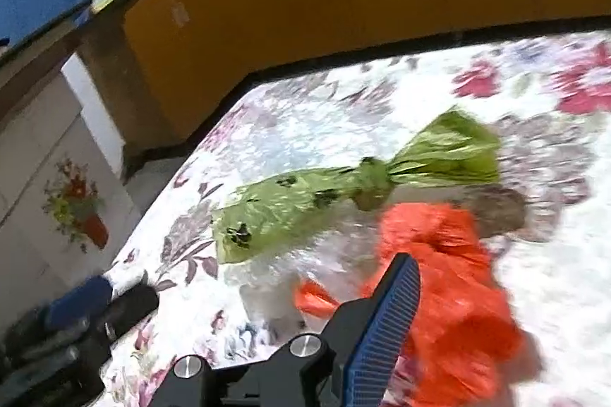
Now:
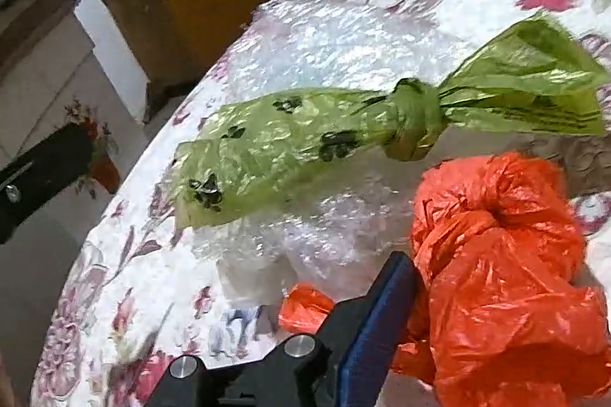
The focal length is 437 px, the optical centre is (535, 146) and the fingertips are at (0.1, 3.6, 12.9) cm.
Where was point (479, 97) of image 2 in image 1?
[416, 166]
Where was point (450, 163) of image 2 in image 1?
[401, 207]
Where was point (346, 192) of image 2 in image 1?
[330, 229]
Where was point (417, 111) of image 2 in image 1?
[373, 176]
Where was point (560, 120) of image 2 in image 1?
[471, 178]
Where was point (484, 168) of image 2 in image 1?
[425, 213]
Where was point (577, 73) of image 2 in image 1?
[484, 145]
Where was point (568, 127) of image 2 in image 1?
[476, 181]
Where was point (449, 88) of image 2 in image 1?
[395, 163]
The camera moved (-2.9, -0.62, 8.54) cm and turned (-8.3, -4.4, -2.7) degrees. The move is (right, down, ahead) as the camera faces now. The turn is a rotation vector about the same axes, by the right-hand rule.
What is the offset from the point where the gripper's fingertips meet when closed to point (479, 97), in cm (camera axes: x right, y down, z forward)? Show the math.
Same point in image 1: (416, 166)
Lens distortion: too large to triangulate
Depth ~ 16.6 cm
Right of the camera = (x - centre x) * depth / focal length = (479 - 535) * 16.6 / 437 = -2.1 cm
Down from the camera = (y - centre y) * depth / focal length = (97 - 146) * 16.6 / 437 = -1.9 cm
Offset = (right, down, depth) - fingertips = (-2.1, -1.9, 16.6) - (0.1, 3.6, 12.9) = (-2.2, -5.5, 3.7) cm
Would the fingertips close on that exact spot? no
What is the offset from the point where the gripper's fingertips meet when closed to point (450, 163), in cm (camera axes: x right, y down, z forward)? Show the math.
Same point in image 1: (401, 207)
Lens distortion: too large to triangulate
Depth ~ 14.2 cm
Right of the camera = (x - centre x) * depth / focal length = (450 - 535) * 14.2 / 437 = -2.8 cm
Down from the camera = (y - centre y) * depth / focal length = (163 - 146) * 14.2 / 437 = 0.6 cm
Offset = (right, down, depth) - fingertips = (-2.8, 0.6, 14.2) - (0.1, 3.6, 12.9) = (-2.9, -3.0, 1.3) cm
Would the fingertips close on that exact spot? no
